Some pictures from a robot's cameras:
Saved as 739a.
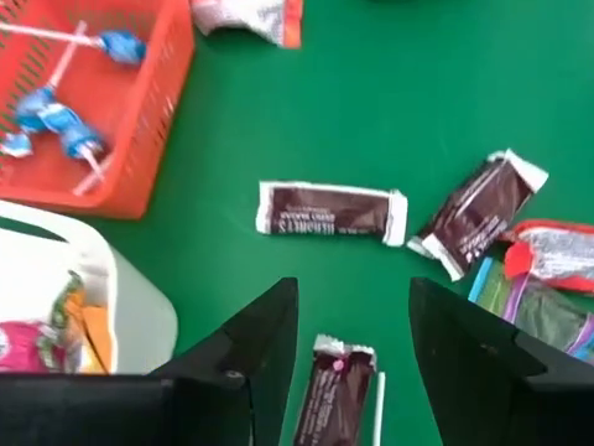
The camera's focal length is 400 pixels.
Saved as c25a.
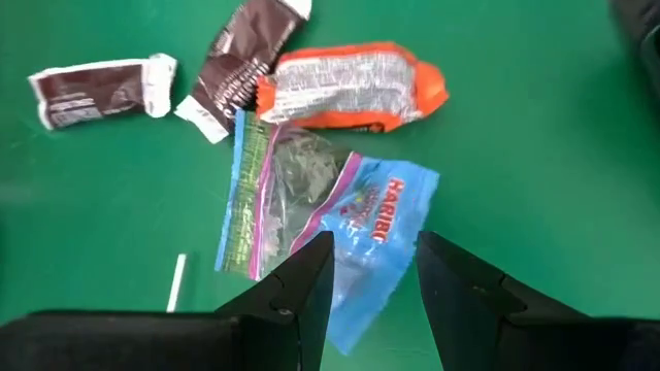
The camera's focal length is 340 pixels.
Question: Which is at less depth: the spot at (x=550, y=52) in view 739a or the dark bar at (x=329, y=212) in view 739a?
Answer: dark bar at (x=329, y=212) in view 739a

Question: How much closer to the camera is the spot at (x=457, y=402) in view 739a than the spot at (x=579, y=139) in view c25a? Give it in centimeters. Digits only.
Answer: 5.5

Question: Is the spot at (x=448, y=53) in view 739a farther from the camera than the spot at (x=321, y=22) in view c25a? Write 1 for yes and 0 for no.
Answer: 1

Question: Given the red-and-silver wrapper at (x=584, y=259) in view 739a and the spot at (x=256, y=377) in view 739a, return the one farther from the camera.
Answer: red-and-silver wrapper at (x=584, y=259) in view 739a

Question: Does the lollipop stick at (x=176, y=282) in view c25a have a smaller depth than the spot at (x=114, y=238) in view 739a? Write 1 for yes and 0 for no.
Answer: 1

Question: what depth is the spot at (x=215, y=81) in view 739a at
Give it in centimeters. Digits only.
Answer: 25.6

